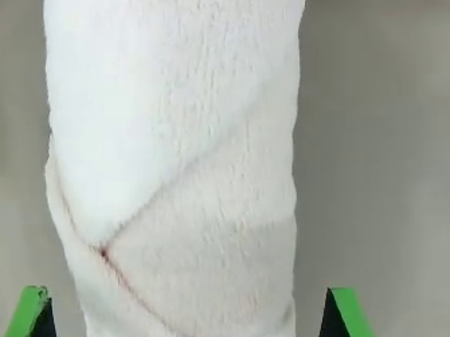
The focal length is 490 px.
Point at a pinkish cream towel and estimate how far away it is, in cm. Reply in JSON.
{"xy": [173, 125], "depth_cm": 11.4}
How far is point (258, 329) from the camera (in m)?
0.136
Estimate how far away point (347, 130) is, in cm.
18.4
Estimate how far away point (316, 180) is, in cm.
19.0
